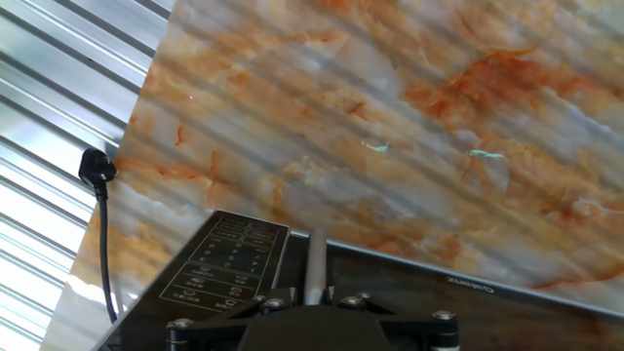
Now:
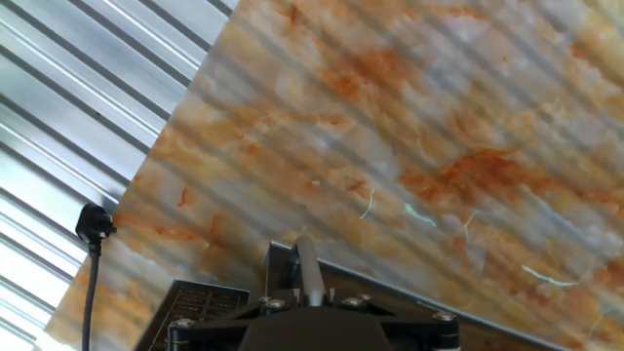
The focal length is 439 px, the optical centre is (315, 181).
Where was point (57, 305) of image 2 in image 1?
[77, 251]
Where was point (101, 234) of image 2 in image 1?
[102, 176]
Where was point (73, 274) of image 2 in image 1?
[87, 220]
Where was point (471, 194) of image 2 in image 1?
[486, 104]
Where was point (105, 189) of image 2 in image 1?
[105, 134]
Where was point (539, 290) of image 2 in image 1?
[575, 207]
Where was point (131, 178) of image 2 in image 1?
[127, 121]
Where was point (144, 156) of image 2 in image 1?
[137, 97]
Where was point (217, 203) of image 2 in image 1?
[214, 138]
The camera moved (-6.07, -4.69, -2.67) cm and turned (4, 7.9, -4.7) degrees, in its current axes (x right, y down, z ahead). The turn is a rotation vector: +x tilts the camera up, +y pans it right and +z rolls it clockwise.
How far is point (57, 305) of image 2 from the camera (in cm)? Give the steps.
Match in image 1: (77, 251)
Lens distortion: small
Corrected for the turn = (77, 251) rotated by (-4, -7.9, 4.7) degrees = (-19, 266)
Disparity in x = -19 − 57 = -76 px
Pixels from centre = -19 − 315 = -334 px
Depth = (focal length × move right − pixels from centre × move ahead) / disparity = (439 × (-6.07) − (-334) × (-2.67)) / (-76) = (-2664.73 − 891.78) / (-76) = -3556.51 / (-76) = 46.8 cm
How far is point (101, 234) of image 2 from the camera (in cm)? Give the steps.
Match in image 1: (102, 176)
Lens distortion: small
Corrected for the turn = (102, 176) rotated by (-4, -7.9, 4.7) degrees = (21, 186)
Disparity in x = 21 − 101 = -80 px
Pixels from centre = 21 − 315 = -294 px
Depth = (focal length × move right − pixels from centre × move ahead) / disparity = (439 × (-6.07) − (-294) × (-2.67)) / (-80) = (-2664.73 − 784.98) / (-80) = -3449.71 / (-80) = 43.1 cm
